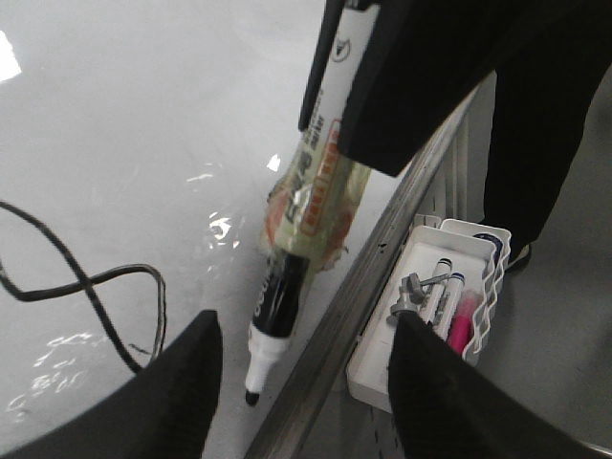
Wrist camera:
**Question:** Which has more distance from the camera: the surface at (496, 65) or the surface at (99, 230)?
**Answer:** The surface at (99, 230)

**Question:** Which has more distance from the camera: the surface at (357, 273) or the surface at (207, 400)?
**Answer:** The surface at (357, 273)

**Question:** Which has more distance from the camera: the surface at (533, 33) or the surface at (18, 78)?
**Answer:** The surface at (18, 78)

**Question:** For the log: distance between the surface at (496, 65) and the surface at (207, 400)?
**Answer:** About 4.1 inches

**Question:** What's the depth of the surface at (120, 232) in this frame?
**Answer:** About 7.6 inches

**Question:** In the actual world, the surface at (18, 78) is how far from the surface at (533, 33)?
**Answer:** About 7.5 inches

**Question:** I need the actual distance from the surface at (120, 232) to the surface at (357, 273), not the on-screen one.
**Answer:** About 5.0 inches

